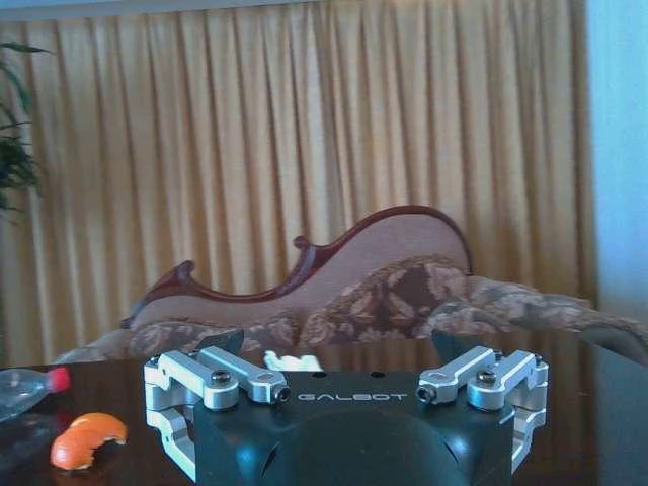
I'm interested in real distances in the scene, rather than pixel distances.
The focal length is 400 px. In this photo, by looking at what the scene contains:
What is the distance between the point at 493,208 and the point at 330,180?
1018mm

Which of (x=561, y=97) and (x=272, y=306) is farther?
(x=561, y=97)

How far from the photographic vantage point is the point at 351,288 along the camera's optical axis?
5.496ft

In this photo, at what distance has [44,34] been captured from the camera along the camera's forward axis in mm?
2320

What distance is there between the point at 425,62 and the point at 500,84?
1.556ft

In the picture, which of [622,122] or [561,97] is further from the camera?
[561,97]

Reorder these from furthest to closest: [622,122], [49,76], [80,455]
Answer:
[49,76] > [622,122] > [80,455]

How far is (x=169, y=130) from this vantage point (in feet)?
7.761

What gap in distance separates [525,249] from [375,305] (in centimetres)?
128.3

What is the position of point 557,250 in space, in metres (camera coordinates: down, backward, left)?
(0.034, -2.439, -1.470)

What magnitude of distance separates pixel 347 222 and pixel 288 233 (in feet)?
1.200

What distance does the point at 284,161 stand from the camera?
7.731ft

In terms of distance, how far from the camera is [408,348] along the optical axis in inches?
26.83

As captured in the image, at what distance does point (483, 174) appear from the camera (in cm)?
241.4

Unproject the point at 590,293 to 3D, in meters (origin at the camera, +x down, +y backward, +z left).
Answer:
(0.294, -2.391, -1.647)

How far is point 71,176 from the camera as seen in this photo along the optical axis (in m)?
2.363

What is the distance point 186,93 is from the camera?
2355mm

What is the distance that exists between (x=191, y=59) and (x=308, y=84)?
2.343ft

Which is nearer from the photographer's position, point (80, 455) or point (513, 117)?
point (80, 455)

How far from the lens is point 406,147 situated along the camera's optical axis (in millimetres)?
2407

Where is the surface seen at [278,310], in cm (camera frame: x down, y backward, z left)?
(30.0, -182.3, 19.1)

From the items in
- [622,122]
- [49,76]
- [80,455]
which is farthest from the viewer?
[49,76]

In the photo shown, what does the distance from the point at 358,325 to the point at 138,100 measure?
1.882 m
